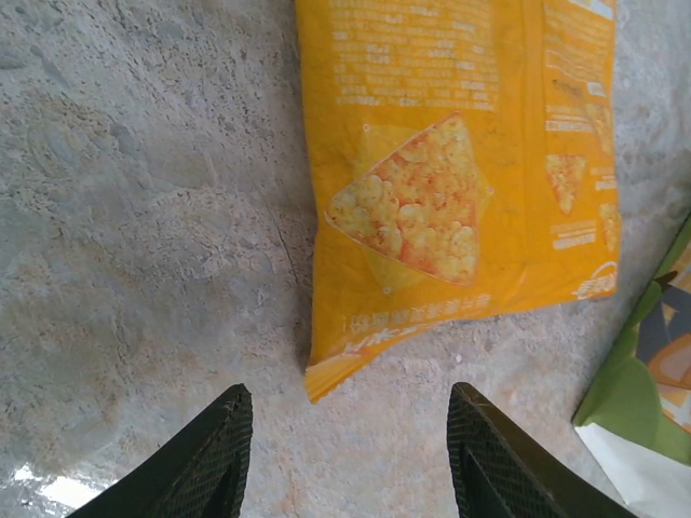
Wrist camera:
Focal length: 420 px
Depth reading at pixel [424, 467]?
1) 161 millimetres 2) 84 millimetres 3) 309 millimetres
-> 1
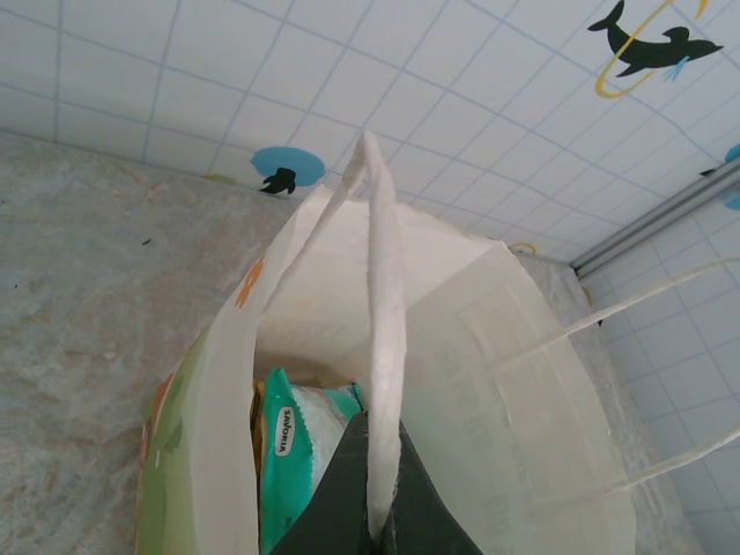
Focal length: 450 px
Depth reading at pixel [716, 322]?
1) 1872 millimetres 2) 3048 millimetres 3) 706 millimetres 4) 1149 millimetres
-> 3
